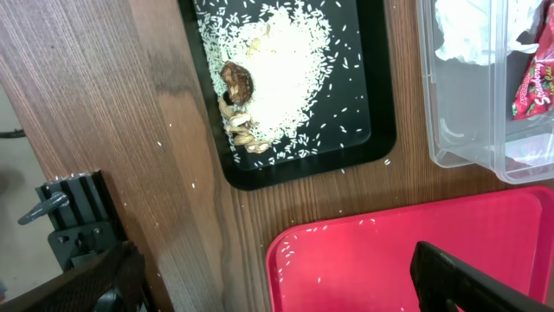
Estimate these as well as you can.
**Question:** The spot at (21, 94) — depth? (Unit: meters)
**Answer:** 0.292 meters.

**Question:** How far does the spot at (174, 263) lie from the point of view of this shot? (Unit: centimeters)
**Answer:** 35.6 centimeters.

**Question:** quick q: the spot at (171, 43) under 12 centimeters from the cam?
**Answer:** Nope.

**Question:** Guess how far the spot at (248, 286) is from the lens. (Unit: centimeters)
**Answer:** 37.6 centimeters.

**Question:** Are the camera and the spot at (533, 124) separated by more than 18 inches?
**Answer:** Nope.

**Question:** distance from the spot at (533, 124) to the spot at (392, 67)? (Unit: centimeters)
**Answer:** 17.7 centimeters.

